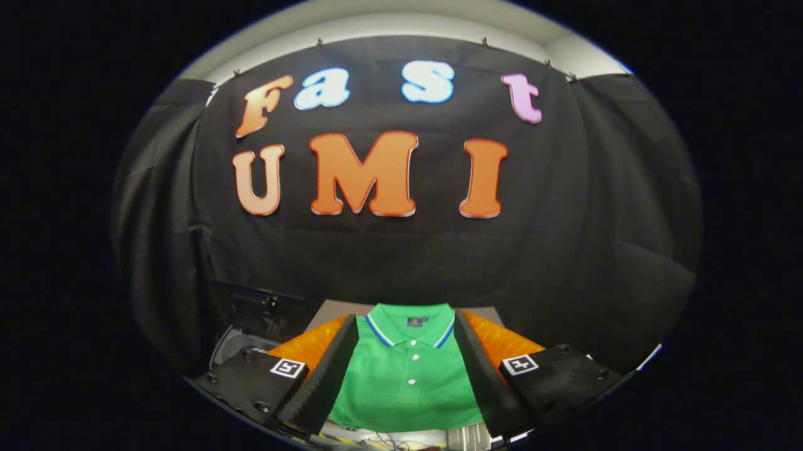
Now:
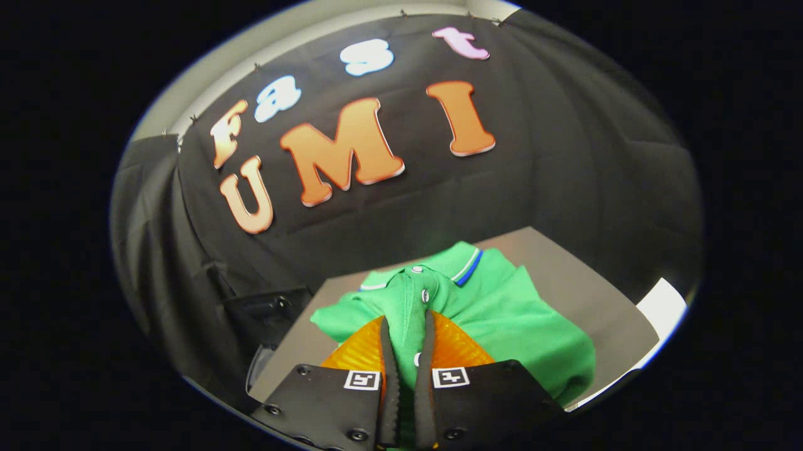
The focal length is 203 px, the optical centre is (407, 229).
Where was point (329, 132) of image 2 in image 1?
[361, 153]
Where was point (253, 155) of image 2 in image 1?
[279, 143]
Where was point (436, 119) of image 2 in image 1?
[460, 176]
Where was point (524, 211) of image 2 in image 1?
[496, 275]
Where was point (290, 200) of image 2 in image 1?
[300, 200]
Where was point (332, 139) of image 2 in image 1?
[361, 161]
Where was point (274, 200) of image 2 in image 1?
[284, 193]
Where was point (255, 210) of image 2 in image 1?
[261, 194]
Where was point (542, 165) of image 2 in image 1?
[531, 240]
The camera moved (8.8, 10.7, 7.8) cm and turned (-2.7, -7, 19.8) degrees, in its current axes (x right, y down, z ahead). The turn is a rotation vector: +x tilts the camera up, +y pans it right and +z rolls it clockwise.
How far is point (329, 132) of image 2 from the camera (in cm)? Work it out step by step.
In image 1: (361, 153)
Lens distortion: too large to triangulate
Depth ≈ 60.2 cm
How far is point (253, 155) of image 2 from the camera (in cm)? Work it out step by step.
In image 1: (279, 143)
Lens distortion: too large to triangulate
Depth ≈ 61.1 cm
